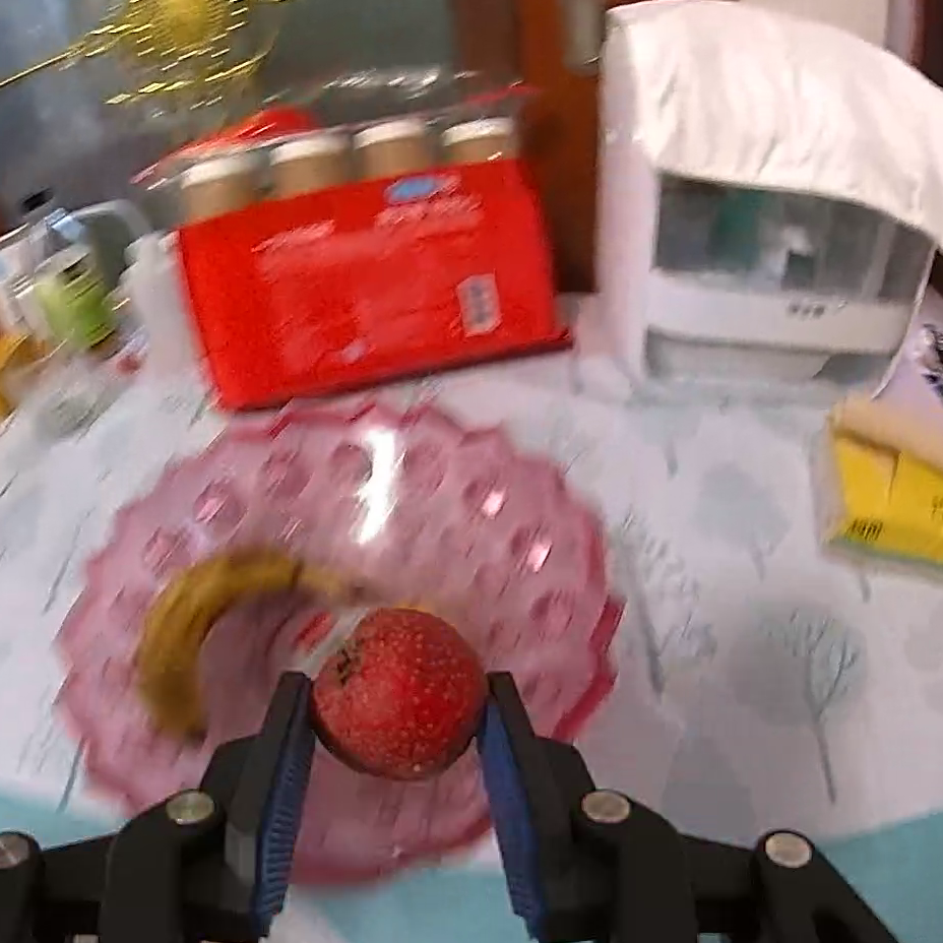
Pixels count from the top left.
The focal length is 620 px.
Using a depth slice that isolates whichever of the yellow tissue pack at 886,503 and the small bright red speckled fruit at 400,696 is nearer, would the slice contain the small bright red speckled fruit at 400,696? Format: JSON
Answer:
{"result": "yes"}
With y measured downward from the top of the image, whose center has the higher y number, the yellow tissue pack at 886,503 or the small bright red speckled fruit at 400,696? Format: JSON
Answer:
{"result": "the small bright red speckled fruit"}
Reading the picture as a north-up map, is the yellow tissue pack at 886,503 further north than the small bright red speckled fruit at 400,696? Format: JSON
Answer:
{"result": "yes"}
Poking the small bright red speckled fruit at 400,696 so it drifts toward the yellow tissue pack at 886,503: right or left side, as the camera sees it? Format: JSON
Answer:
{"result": "left"}
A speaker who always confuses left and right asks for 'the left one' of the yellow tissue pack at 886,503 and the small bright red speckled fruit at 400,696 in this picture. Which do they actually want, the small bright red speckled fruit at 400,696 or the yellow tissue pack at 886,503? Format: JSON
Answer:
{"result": "the yellow tissue pack"}
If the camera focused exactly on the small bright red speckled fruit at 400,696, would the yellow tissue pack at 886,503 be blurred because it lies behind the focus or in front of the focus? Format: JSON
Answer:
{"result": "behind the focus"}
